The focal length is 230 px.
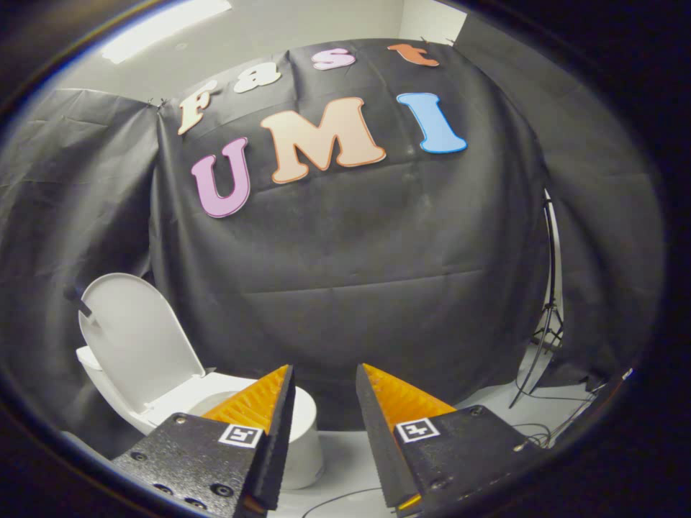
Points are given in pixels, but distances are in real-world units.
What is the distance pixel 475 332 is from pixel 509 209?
43.0cm

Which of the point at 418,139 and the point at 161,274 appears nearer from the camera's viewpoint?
the point at 418,139

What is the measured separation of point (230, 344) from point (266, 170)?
2.377 feet

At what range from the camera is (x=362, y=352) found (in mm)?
648

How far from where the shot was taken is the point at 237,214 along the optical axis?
2.298 ft

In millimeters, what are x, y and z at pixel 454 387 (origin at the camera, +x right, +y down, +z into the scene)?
(390, 502, 614)

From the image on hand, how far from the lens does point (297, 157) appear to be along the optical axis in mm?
649

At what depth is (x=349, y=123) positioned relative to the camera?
611 millimetres

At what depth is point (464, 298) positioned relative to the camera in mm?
586

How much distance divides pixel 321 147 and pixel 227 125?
1.495 feet

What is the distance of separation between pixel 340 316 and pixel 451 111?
84.3cm

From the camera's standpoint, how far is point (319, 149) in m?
0.633

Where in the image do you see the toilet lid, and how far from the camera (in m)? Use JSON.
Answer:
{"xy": [138, 338], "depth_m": 0.420}

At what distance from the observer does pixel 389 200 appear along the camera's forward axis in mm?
611

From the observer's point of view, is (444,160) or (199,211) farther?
(199,211)

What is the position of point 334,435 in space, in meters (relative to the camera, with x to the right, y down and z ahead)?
(-0.021, 0.719, 0.583)

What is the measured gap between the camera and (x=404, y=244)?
0.609m
